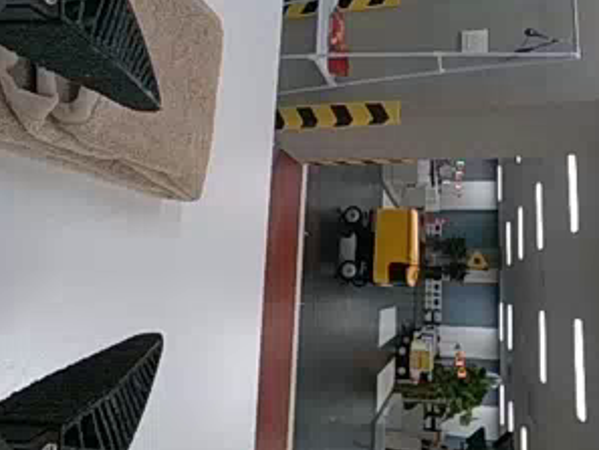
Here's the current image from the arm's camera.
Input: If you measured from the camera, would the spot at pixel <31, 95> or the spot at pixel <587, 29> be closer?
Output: The spot at pixel <31, 95>.
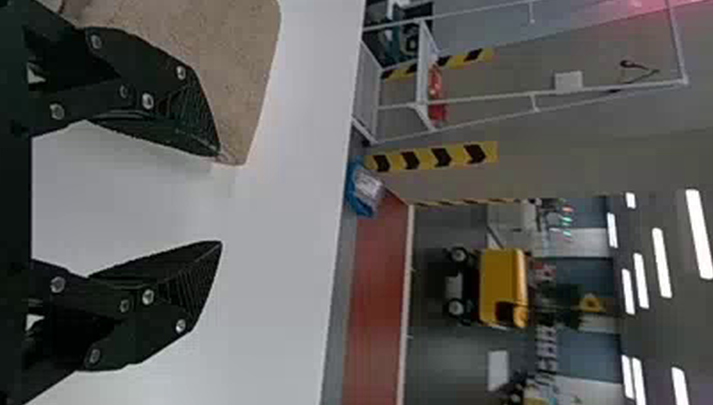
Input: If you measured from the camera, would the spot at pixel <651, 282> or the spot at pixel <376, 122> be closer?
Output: The spot at pixel <376, 122>.
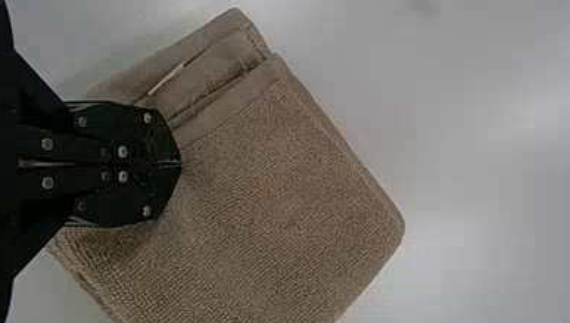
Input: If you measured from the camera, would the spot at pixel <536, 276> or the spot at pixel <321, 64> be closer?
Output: The spot at pixel <321, 64>.
